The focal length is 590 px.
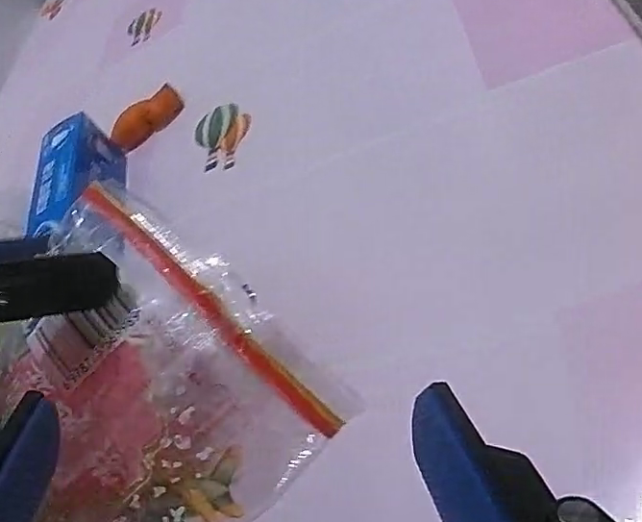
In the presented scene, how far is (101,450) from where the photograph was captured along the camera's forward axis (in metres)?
0.19

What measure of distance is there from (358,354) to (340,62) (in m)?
0.17

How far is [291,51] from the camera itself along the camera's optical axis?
1.084 feet

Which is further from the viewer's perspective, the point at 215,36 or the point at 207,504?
the point at 215,36

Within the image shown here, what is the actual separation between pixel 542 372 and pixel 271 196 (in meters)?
0.15

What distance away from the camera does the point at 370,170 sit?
25.2cm

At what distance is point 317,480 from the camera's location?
0.627 ft

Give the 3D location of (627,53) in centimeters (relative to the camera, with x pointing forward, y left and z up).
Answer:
(21.2, -13.0, 8.3)

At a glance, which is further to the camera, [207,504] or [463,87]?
[463,87]

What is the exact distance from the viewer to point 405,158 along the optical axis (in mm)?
245

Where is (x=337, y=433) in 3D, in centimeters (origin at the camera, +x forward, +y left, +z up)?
(19.8, -0.7, -5.9)

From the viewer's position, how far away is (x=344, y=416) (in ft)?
0.66

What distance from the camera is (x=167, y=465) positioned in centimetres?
19.2

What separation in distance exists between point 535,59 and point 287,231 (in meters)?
0.13

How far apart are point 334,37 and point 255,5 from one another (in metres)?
0.10

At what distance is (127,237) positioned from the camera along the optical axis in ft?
0.63

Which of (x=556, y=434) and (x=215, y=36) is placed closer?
(x=556, y=434)

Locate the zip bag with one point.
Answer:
(178, 412)
